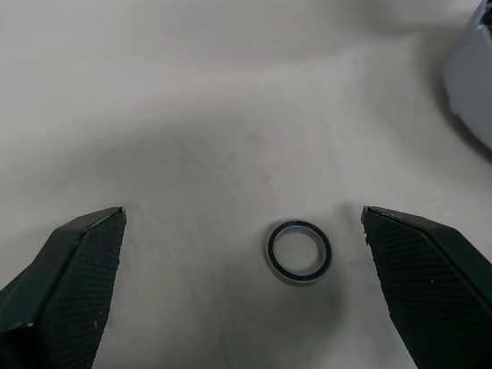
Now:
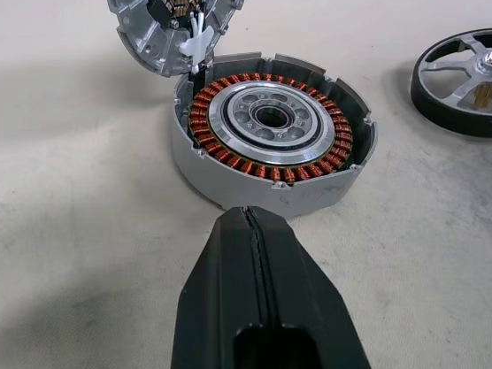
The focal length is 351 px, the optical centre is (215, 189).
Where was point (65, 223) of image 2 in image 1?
[321, 166]
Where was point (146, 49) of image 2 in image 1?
out of view
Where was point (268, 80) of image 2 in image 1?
out of view
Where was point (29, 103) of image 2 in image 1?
[255, 21]
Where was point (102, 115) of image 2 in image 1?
[339, 43]
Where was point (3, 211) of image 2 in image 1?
[250, 142]
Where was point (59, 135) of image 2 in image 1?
[296, 62]
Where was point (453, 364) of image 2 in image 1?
out of view
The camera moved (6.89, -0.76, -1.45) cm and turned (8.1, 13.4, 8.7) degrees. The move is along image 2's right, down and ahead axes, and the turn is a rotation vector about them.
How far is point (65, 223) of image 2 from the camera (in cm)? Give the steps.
Same point in image 1: (321, 166)
Lens distortion: small
Corrected for the turn = (321, 166) rotated by (-8.1, -13.4, -8.7) degrees = (235, 207)
Shift in x = 235 − 65 = 170 px
Pixels from centre = 235 − 215 = 20 px
Depth = (focal length × move right − pixels from centre × move ahead) / shift = (351 × 6.89 − 20 × (-1.45)) / 170 = (2418.39 − (-29)) / 170 = 2447.39 / 170 = 14.4 cm
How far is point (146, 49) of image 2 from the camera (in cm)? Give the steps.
Same point in image 1: out of view, so can't triangulate
Depth by eye ≈ 13.8 cm
